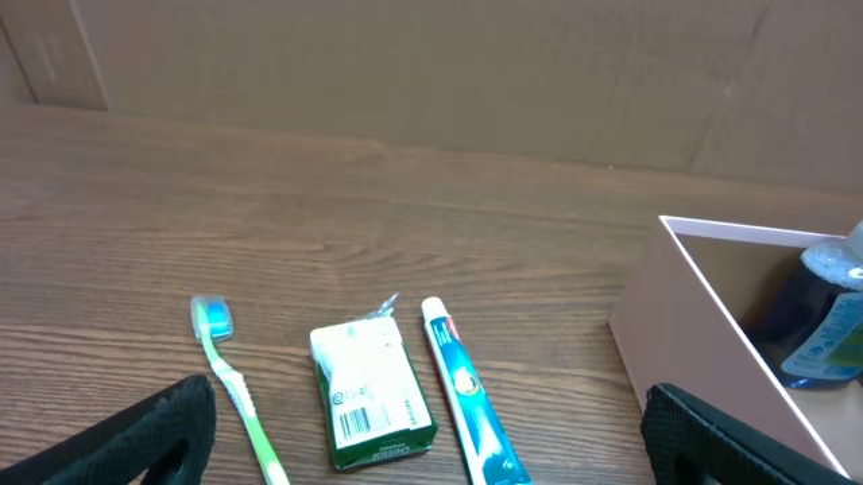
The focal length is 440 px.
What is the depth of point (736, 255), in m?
0.310
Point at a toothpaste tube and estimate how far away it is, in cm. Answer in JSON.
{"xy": [499, 464], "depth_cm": 23.6}
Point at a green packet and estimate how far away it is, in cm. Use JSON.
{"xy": [382, 429], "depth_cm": 22.8}
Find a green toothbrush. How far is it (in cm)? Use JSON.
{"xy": [211, 315], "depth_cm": 30.0}
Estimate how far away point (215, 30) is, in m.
0.516
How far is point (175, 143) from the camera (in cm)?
52.7
